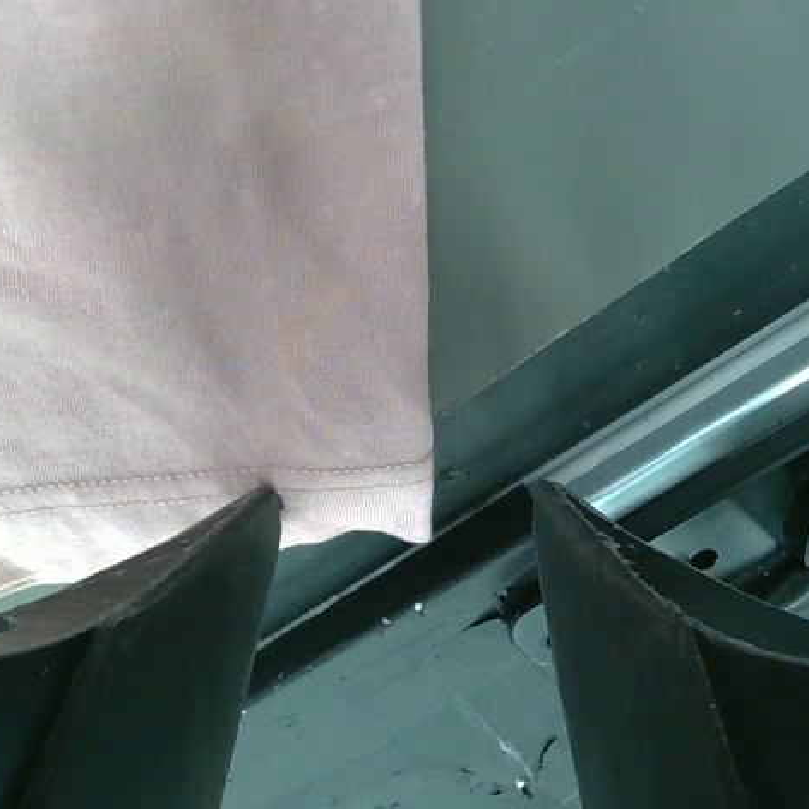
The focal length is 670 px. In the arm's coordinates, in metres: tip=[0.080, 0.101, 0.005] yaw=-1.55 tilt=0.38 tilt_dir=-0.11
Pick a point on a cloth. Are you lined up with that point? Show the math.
Cloth: pixel (146, 196)
Where the gripper would land: (397, 494)
Error right in the image ≈ -0.043 m
Error up in the image ≈ 0.065 m
Image right, in the arm's axes = (cos(yaw), sin(yaw)) = (cos(-1.55), sin(-1.55)) = (0.021, -1.000)
Image up, in the arm's axes = (-sin(yaw), cos(yaw)) = (1.000, 0.021)
Move = error right × image right + error up × image up = -0.043 × (0.021, -1.000) + 0.065 × (1.000, 0.021) = (0.064, 0.044) m
New position = tip + move = (0.080, 0.101) + (0.064, 0.044) = (0.144, 0.145) m
Length of the move = √(0.064² + 0.044²) = 0.078 m
Lined up (within 0.02 m)? 0.078 ≥ 0.02, so no
